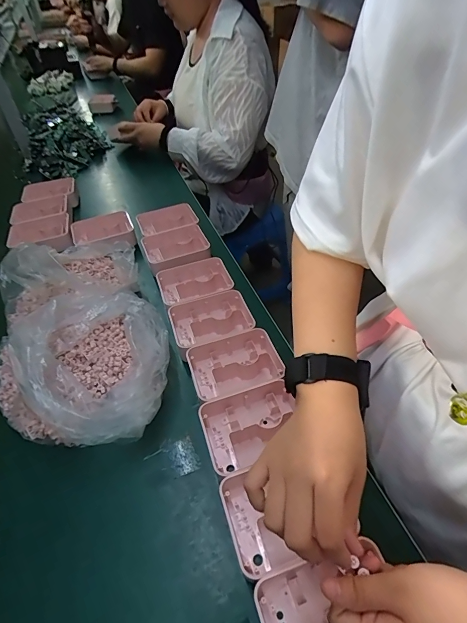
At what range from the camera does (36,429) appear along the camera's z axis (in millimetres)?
475

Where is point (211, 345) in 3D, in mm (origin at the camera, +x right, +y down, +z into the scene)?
(-34, 53, 539)

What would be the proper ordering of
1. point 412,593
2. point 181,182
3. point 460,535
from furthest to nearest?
point 181,182, point 460,535, point 412,593

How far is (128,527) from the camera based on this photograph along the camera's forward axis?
0.42 metres

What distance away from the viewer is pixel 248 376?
20.92 inches

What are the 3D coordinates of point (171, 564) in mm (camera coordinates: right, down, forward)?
(-67, 275, 383)

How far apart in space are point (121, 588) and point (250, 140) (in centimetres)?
100.6

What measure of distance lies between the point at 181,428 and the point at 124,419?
91 mm

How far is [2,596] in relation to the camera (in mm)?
379

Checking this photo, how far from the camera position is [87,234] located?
780 mm

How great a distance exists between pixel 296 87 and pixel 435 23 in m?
0.68

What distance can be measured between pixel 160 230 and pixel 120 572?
593 mm

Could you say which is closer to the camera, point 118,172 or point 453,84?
point 453,84

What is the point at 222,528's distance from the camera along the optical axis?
0.40 meters

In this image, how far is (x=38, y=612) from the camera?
0.38 meters

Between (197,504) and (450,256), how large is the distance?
0.38 meters

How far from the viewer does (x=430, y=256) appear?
221 millimetres

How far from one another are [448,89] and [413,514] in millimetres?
400

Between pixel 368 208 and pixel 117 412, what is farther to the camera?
pixel 117 412

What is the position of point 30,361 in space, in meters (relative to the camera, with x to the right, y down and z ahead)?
(-0.234, 0.058, 0.407)

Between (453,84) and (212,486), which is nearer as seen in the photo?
(453,84)

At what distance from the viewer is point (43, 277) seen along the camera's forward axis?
0.56 metres

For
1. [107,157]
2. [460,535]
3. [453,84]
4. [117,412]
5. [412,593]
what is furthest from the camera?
[107,157]
